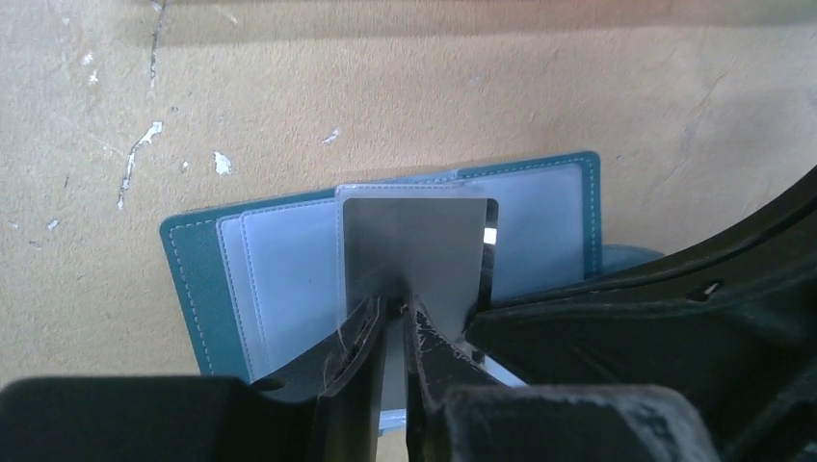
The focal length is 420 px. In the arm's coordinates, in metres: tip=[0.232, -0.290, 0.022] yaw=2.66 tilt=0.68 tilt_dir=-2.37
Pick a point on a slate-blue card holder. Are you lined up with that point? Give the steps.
Slate-blue card holder: at (193, 279)
Spot straight below the gripper: (387, 294)
Gap right in the image ≈ -0.067 m
Gap up in the image ≈ 0.010 m
Image right, in the arm's axes = (cos(yaw), sin(yaw)) = (cos(2.66), sin(2.66)) = (-0.886, 0.463)
Image up, in the arm's axes = (-sin(yaw), cos(yaw)) = (-0.463, -0.886)
Move = gap right × image right + gap up × image up = -0.067 × (-0.886, 0.463) + 0.010 × (-0.463, -0.886) = (0.055, -0.040) m
Goal = tip + move = (0.232, -0.290) + (0.055, -0.040) = (0.287, -0.330) m
Distance to move = √(0.055² + (-0.040)²) = 0.068 m
Lined up (within 0.02 m)? 0.068 ≥ 0.02, so no
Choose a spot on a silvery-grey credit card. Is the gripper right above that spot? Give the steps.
Silvery-grey credit card: at (414, 242)
Spot straight below the gripper: (387, 294)
Gap right in the image ≈ 0.009 m
Gap up in the image ≈ 0.021 m
Image right, in the arm's axes = (cos(yaw), sin(yaw)) = (cos(2.66), sin(2.66)) = (-0.886, 0.463)
Image up, in the arm's axes = (-sin(yaw), cos(yaw)) = (-0.463, -0.886)
Move = gap right × image right + gap up × image up = 0.009 × (-0.886, 0.463) + 0.021 × (-0.463, -0.886) = (-0.018, -0.014) m
Goal = tip + move = (0.232, -0.290) + (-0.018, -0.014) = (0.214, -0.304) m
Distance to move = √((-0.018)² + (-0.014)²) = 0.023 m
Lined up (within 0.02 m)? 0.023 ≥ 0.02, so no
